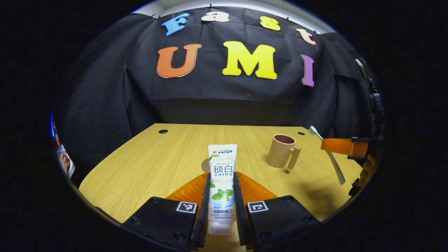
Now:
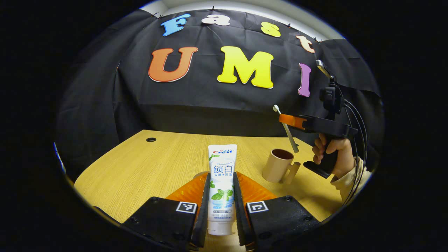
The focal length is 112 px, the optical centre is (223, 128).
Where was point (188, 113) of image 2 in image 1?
[197, 105]
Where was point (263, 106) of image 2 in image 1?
[268, 95]
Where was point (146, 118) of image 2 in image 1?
[157, 112]
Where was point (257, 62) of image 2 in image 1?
[260, 54]
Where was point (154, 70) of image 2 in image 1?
[162, 67]
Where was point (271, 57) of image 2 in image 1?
[273, 50]
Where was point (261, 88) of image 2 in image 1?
[266, 78]
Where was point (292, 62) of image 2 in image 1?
[293, 54]
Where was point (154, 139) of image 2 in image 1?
[166, 131]
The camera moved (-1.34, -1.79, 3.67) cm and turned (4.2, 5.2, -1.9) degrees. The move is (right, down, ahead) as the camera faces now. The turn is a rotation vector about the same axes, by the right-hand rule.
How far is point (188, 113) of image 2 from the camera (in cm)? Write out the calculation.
In image 1: (197, 105)
Lens distortion: small
With the camera's turn undone = (197, 105) rotated by (-4.2, -5.2, 1.9) degrees = (187, 112)
Shift in x = 187 - 188 = -1 px, too small to triangulate
Estimated depth ≈ 57.4 cm
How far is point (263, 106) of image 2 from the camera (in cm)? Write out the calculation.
In image 1: (268, 95)
Lens distortion: too large to triangulate
Estimated depth ≈ 62.8 cm
